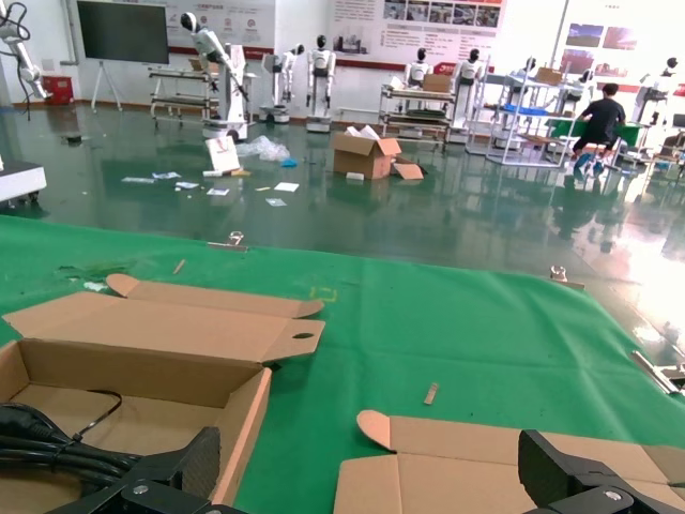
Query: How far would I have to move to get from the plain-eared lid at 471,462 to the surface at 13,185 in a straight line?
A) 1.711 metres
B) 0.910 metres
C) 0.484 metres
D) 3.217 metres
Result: D
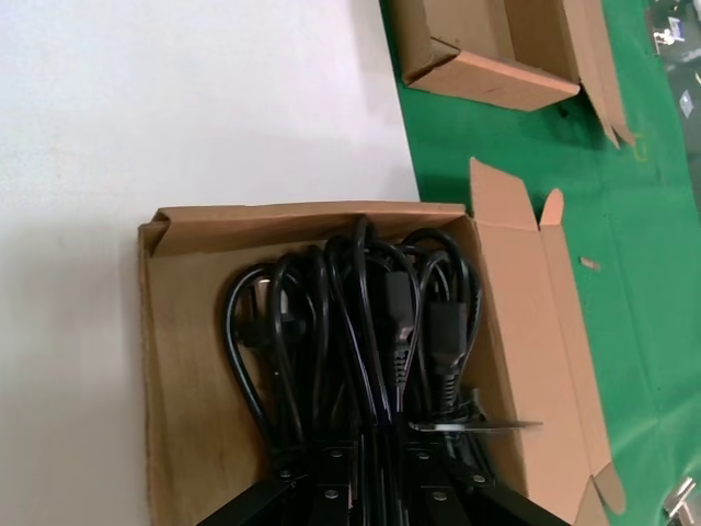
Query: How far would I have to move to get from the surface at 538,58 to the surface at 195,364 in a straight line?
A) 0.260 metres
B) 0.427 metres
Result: B
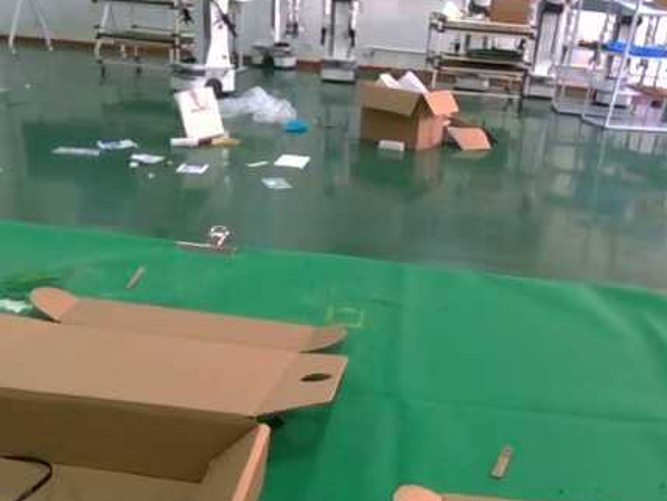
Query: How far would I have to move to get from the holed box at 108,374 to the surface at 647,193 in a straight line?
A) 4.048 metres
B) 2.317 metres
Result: A
